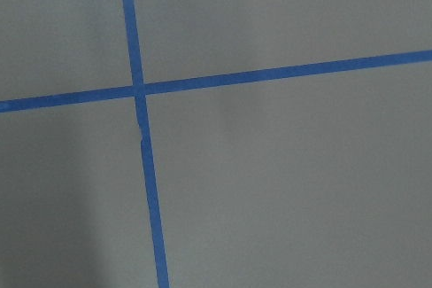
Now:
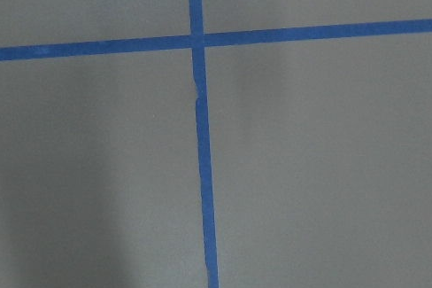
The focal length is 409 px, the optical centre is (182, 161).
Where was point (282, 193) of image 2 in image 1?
[223, 218]
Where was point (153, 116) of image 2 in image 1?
[104, 157]
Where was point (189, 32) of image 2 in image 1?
[131, 83]
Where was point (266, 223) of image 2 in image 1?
[210, 246]
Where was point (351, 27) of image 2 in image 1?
[271, 72]
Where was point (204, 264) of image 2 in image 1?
[157, 287]
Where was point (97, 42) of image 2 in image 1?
[51, 96]
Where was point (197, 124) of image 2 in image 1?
[143, 162]
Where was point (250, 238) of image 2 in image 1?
[197, 261]
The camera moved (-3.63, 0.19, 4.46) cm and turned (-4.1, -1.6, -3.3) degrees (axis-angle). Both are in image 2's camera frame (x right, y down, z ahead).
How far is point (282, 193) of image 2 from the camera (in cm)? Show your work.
Same point in image 1: (223, 218)
Lens distortion: small
With the camera's turn undone = (223, 218) rotated by (4.1, 1.6, 3.3) degrees = (232, 191)
Parallax in x = 232 - 282 = -50 px
Pixels from centre = 232 - 182 = 50 px
Depth = (focal length * move right - pixels from centre * move ahead) / parallax = (409 * (-3.63) - 50 * 4.46) / (-50) = (-1484.67 - 223) / (-50) = -1707.67 / (-50) = 34.2 cm
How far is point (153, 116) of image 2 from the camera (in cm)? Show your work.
Same point in image 1: (104, 157)
Lens distortion: small
With the camera's turn undone = (104, 157) rotated by (4.1, 1.6, 3.3) degrees = (117, 124)
Parallax in x = 117 - 153 = -36 px
Pixels from centre = 117 - 182 = -65 px
Depth = (focal length * move right - pixels from centre * move ahead) / parallax = (409 * (-3.63) - (-65) * 4.46) / (-36) = (-1484.67 - (-289.9)) / (-36) = -1194.77 / (-36) = 33.2 cm
